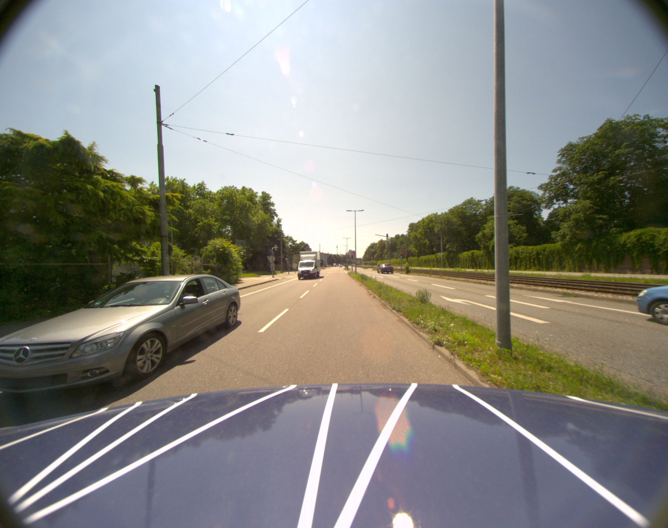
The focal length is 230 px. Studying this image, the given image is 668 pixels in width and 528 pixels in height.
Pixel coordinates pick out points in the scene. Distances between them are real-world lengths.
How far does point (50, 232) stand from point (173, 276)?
21.2 feet

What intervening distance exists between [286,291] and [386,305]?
29.1 feet

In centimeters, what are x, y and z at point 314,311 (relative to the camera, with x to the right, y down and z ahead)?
(-76, 164, 861)

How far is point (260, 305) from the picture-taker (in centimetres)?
1031

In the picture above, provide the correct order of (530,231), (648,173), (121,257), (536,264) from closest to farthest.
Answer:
(121,257) → (648,173) → (536,264) → (530,231)

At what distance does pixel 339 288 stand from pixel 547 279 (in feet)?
54.2

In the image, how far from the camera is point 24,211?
7294mm

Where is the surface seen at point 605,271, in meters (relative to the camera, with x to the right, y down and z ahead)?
(23.05, 0.38, 20.00)

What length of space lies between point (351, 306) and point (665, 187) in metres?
30.8

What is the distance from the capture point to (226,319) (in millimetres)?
5902

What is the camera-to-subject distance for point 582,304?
8.51 m

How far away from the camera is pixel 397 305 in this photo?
7.85 meters

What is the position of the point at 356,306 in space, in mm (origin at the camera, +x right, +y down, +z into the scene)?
(807, 1507, 8886)

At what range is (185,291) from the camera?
4.71 meters

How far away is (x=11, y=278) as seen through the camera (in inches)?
264

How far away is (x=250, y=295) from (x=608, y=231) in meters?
30.5

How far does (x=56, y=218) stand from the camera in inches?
301

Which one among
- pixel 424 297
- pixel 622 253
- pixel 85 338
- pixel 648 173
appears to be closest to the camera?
pixel 85 338

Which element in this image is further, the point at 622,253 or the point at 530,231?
the point at 530,231

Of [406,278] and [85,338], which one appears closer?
[85,338]

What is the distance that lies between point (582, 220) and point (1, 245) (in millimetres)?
35735

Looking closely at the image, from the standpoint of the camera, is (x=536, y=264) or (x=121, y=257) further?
(x=536, y=264)

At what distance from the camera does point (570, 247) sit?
2262 centimetres
